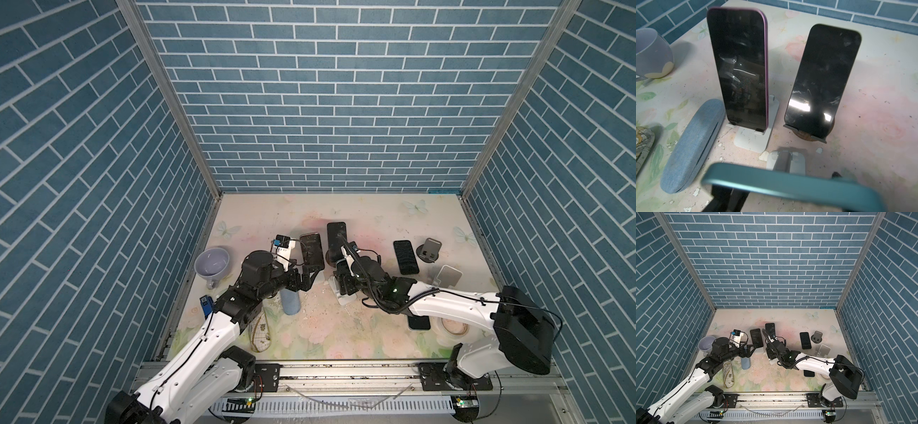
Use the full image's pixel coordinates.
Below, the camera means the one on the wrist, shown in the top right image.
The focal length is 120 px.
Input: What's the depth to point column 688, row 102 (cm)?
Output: 30.6 centimetres
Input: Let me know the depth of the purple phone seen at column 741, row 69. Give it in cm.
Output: 15.4 centimetres
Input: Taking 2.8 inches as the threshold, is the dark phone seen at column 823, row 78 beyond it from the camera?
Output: Yes
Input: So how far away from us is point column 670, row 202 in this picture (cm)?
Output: 20.6 centimetres
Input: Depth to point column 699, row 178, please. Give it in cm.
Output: 21.8 centimetres
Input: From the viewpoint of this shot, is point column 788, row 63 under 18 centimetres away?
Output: No
